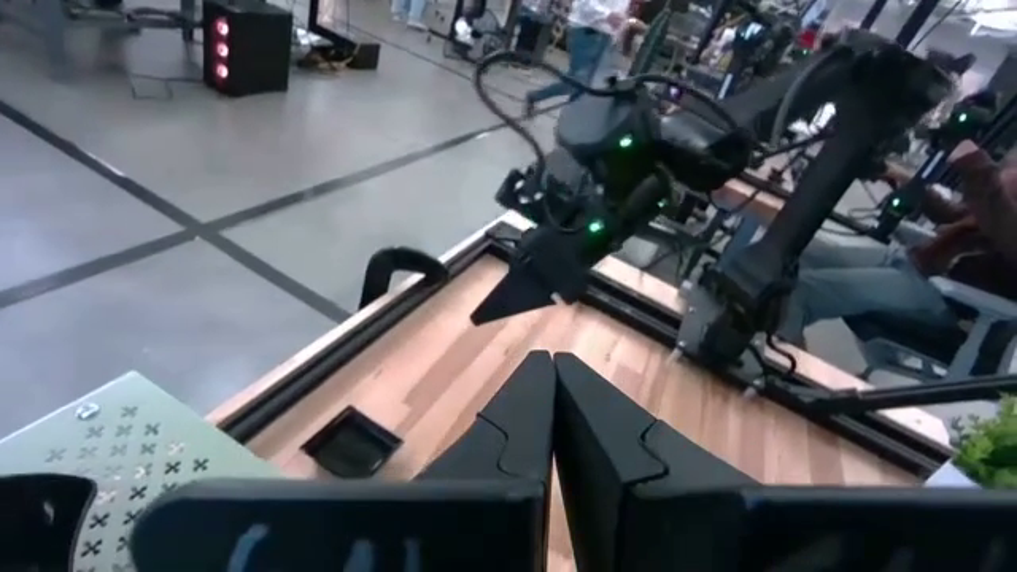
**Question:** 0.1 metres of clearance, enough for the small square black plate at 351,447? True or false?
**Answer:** true

